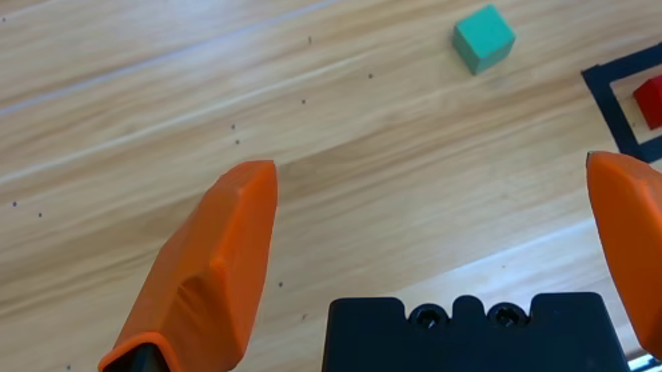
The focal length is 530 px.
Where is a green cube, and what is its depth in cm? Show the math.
Location: (485, 38)
Opposite edges: (458, 55), (506, 23)
Apparent size = sqrt((506 - 458)^2 + (55 - 23)^2) = 58 px
True size ≈ 5.2 cm
Distance from the camera = focal length * true size / apparent size = 530 * 5.2 / 58 = 47.5 cm
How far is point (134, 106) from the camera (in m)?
0.50
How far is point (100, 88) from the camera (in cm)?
50.3
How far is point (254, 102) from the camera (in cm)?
49.6
